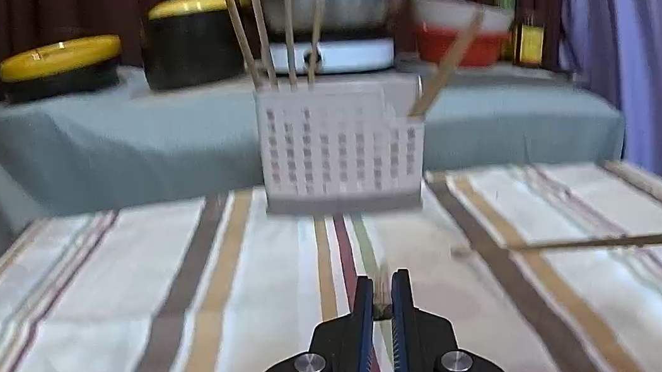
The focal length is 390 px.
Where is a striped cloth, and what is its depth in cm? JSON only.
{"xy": [115, 309], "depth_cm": 26.7}
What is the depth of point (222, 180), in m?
0.545
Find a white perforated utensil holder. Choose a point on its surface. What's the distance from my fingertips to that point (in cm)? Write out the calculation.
Where the fingertips would meet: at (379, 292), depth ≈ 13.1 cm
White perforated utensil holder: at (342, 147), depth ≈ 41.1 cm
Ahead = object depth - fingertip depth = 41.1 - 13.1 = 28.0 cm
Right of the fingertips ≈ -4.0 cm
Down from the fingertips ≈ -8.2 cm
Straight-line distance = √(ahead² + right² + down²) = √(28.0² + (-4.0)² + (-8.2)²) = 29.4 cm
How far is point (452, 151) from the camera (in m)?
0.613
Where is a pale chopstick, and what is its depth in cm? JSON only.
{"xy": [464, 39], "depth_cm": 34.7}
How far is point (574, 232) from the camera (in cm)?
39.6
